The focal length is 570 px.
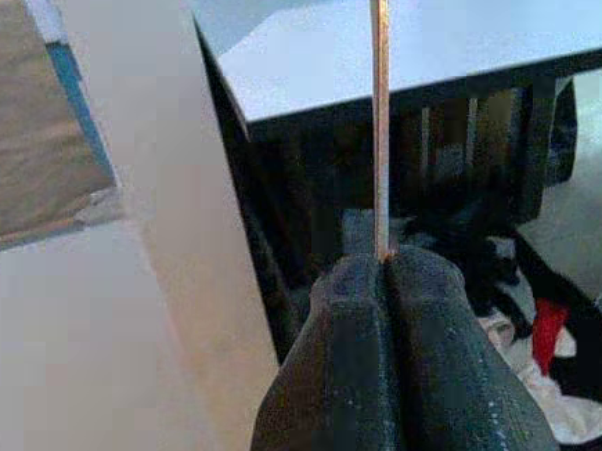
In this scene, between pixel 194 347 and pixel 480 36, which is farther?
pixel 194 347

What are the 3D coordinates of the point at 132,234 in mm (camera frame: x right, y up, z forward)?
(-152, -8, 516)

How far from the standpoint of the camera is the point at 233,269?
1.821 feet

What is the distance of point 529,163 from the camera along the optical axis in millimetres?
1176

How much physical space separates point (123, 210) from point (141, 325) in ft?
0.449

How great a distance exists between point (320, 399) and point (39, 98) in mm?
429

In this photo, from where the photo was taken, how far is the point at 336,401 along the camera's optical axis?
61 mm

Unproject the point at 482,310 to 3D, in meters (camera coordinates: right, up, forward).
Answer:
(0.256, -0.120, 0.772)

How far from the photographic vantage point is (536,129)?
1126 millimetres

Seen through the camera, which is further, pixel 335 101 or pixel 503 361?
pixel 335 101

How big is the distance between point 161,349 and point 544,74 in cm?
45.4

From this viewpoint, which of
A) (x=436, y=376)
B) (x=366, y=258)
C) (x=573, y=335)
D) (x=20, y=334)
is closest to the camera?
(x=436, y=376)

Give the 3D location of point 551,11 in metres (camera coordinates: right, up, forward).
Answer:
(0.218, 0.187, 0.472)

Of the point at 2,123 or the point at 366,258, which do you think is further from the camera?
the point at 2,123

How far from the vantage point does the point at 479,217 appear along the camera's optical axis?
954 mm

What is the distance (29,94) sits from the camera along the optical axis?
0.423 meters

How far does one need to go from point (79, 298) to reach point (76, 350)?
0.070 meters

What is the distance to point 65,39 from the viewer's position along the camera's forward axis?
1.346 feet

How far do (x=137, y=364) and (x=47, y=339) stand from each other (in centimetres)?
9.3

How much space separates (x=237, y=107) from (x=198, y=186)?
0.434 feet

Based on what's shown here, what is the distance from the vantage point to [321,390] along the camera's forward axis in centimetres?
6.3

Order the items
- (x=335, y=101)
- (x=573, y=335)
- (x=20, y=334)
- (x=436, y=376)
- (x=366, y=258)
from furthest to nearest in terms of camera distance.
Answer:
1. (x=573, y=335)
2. (x=20, y=334)
3. (x=335, y=101)
4. (x=366, y=258)
5. (x=436, y=376)

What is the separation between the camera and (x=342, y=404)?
2.37 inches
